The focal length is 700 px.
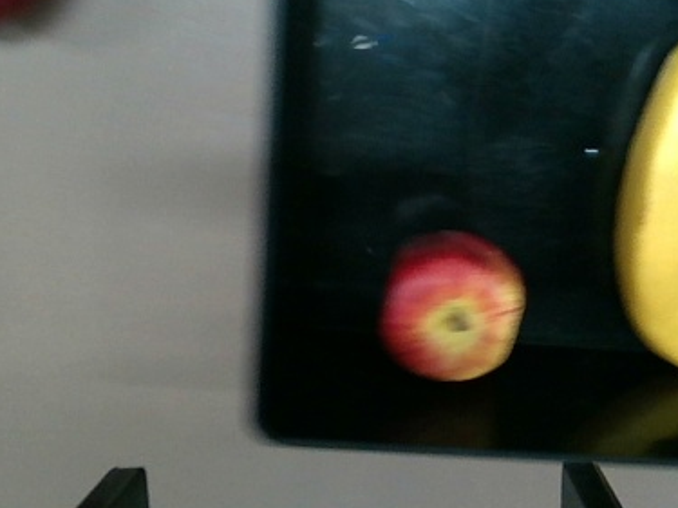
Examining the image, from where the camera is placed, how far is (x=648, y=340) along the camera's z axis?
37.1 centimetres

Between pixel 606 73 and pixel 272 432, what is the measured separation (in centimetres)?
24.1

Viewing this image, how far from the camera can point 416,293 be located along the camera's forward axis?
32.4cm

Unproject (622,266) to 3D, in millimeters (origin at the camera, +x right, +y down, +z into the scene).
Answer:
(149, 7, 357)

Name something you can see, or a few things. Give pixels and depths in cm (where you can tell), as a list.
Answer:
- apple (451, 306): 32.3 cm
- box wall (282, 136)

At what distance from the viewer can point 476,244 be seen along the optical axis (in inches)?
13.50

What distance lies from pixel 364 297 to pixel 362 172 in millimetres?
71

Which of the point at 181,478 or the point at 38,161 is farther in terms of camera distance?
the point at 181,478

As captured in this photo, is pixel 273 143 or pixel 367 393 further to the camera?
pixel 367 393

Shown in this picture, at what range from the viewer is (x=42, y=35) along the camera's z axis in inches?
13.90

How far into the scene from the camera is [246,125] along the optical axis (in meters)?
0.364

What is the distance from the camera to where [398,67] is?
35.1cm

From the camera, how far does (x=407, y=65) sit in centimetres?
35.0

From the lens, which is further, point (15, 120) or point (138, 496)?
point (15, 120)

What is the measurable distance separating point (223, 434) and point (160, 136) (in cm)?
17.7

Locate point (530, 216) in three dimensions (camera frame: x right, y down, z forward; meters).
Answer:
(0.105, -0.021, 0.374)

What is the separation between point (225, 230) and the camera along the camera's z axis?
0.383 m

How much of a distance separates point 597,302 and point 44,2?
330 millimetres
